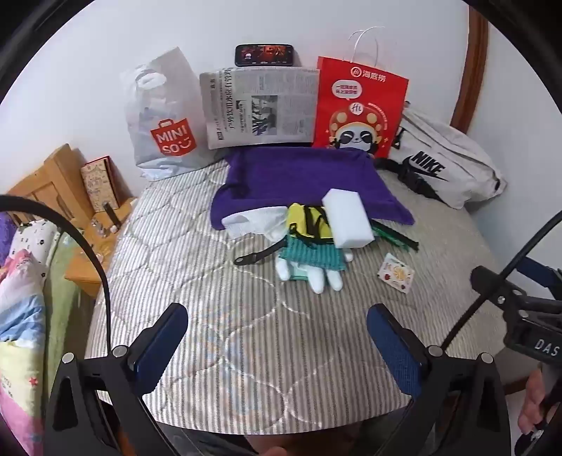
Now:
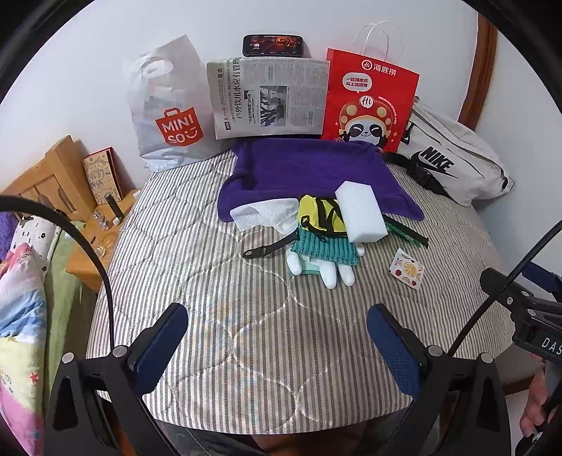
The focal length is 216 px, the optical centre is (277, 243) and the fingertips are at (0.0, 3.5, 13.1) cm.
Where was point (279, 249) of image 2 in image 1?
[269, 256]
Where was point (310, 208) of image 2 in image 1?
[298, 216]
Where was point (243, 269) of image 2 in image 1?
[235, 275]
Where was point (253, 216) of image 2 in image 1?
[244, 224]
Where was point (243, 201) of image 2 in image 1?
[235, 209]
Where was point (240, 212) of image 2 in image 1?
[232, 220]
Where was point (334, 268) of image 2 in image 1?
[322, 273]
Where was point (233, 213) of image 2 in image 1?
[224, 222]
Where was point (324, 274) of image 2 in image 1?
[312, 280]
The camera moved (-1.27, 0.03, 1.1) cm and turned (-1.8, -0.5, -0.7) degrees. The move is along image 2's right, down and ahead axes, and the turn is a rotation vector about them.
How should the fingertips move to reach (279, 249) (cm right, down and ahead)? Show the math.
In image 1: (269, 256)
Lens distortion: small
With the camera's turn undone = (269, 256) rotated by (1.8, 0.5, 0.7) degrees = (271, 249)
Parallax in x = 271 - 279 = -8 px, too small to triangulate
Estimated depth ~ 33.5 cm
Right of the camera = (x - centre x) * depth / focal length = (279 - 277) * 33.5 / 216 = 0.3 cm
Down from the camera = (y - centre y) * depth / focal length = (249 - 243) * 33.5 / 216 = 0.9 cm
From the fingertips = (right, down, depth) - fingertips = (0.3, 0.9, 33.5) - (0.0, 3.5, 13.1) = (0.3, -2.6, 20.4) cm
Is that point where the fingertips would close? no
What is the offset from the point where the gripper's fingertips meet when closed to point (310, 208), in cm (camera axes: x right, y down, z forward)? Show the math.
In image 1: (298, 216)
Lens distortion: small
With the camera's turn undone = (298, 216) rotated by (1.8, 0.5, 0.7) degrees = (300, 209)
Parallax in x = 300 - 310 = -10 px
Pixels from centre = 300 - 277 = 23 px
Depth = (focal length * move right - pixels from centre * move ahead) / parallax = (216 * (-1.27) - 23 * 1.1) / (-10) = (-274.32 - 25.3) / (-10) = -299.62 / (-10) = 30.0 cm
Right of the camera ~ 4.6 cm
Down from the camera ~ -5.0 cm
From the fingertips = (right, down, depth) - fingertips = (4.6, -5.0, 30.0) - (0.0, 3.5, 13.1) = (4.6, -8.5, 16.9) cm
Is that point where the fingertips would close? no
